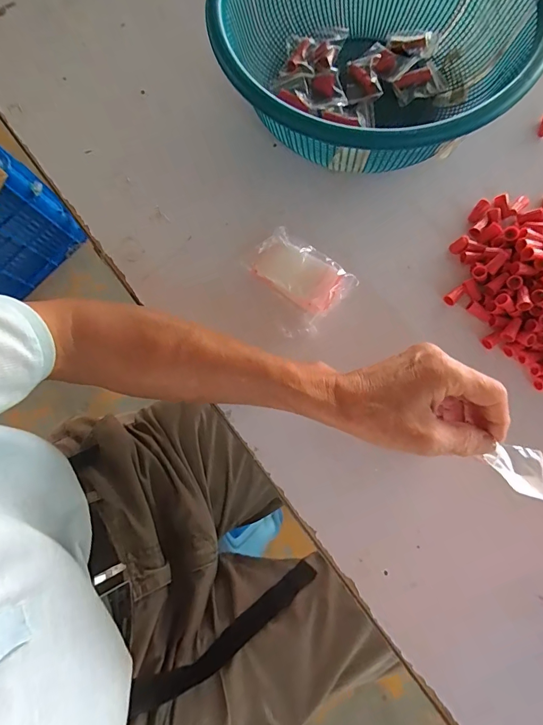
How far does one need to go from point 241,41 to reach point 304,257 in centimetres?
23.9

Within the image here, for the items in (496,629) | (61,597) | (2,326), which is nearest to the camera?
(2,326)

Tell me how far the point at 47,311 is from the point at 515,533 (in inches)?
16.77

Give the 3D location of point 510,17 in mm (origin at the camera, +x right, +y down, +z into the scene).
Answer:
(232, -334, 335)

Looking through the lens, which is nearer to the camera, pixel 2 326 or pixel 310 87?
pixel 2 326

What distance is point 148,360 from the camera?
30.2 centimetres

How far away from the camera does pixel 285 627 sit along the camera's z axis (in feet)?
1.435

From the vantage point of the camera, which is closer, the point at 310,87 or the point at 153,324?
the point at 153,324

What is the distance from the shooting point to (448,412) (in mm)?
320

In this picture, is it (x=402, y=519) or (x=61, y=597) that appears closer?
(x=61, y=597)

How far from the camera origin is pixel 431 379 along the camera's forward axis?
0.266m

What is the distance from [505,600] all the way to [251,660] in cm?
24.6

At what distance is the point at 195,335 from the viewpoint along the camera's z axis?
0.312m

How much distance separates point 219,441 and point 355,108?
40.9 centimetres

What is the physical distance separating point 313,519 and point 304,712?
21.5cm

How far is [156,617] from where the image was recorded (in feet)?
1.308

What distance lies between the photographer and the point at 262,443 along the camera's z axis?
357 mm

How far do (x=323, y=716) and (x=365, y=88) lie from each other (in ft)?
4.279

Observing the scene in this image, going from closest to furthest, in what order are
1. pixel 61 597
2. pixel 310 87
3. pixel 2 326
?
pixel 2 326 → pixel 61 597 → pixel 310 87

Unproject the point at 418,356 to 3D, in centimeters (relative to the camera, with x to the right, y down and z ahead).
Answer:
(10.8, -0.6, 27.8)

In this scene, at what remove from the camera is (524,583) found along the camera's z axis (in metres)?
0.327

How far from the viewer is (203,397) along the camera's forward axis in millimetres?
316

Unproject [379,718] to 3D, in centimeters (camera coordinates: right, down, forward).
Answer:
(26.5, 85.8, 101.7)
